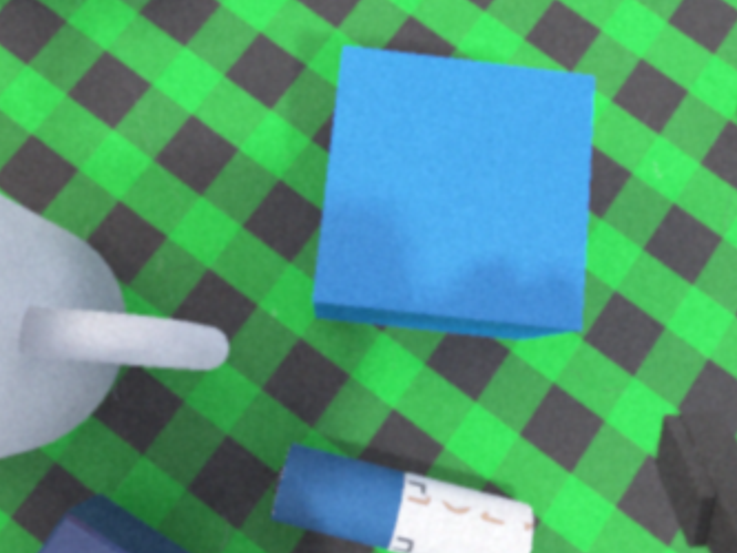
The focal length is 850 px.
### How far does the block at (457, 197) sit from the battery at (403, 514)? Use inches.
roughly 3.5 in

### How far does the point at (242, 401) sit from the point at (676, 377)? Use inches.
roughly 5.2 in

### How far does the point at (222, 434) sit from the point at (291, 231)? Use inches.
roughly 2.5 in

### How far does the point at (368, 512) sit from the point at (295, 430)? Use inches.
roughly 1.4 in

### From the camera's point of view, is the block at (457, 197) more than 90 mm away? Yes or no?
yes

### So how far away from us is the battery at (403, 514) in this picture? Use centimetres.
roughly 23.8 cm

